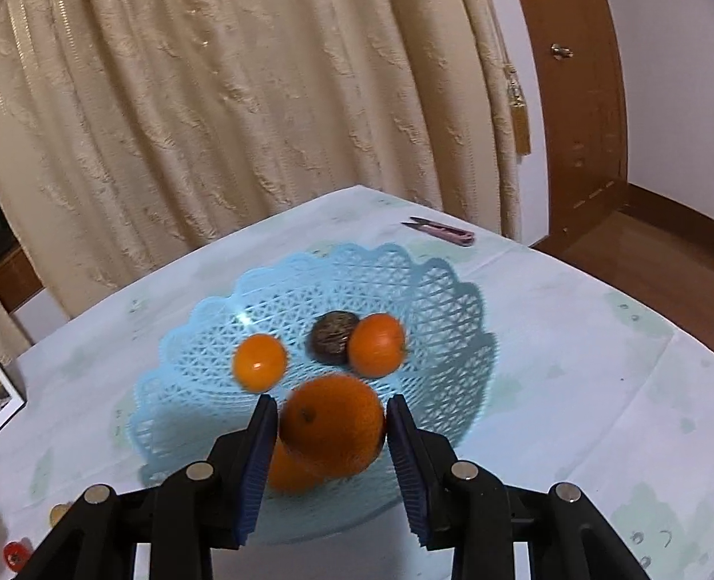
The distance from the camera to the spot at (x=526, y=316) exceeds that to the spot at (x=247, y=576) by 10.9cm.
The distance from the camera to the spot at (x=336, y=371) is 23.4cm.
The Euclidean distance from the spot at (x=247, y=576) to the spot at (x=587, y=128) measures 191.7cm.
From the camera's viewpoint, the farther of the spot at (x=610, y=369) and the spot at (x=480, y=209) is the spot at (x=480, y=209).
The estimated distance from the spot at (x=118, y=194) to the spot at (x=480, y=209) is 85.4cm.
From where the picture was taken, the spot at (x=587, y=128) is about 130.6cm away.
Relative to the camera, the spot at (x=118, y=194) sits at a depth of 50.7cm.
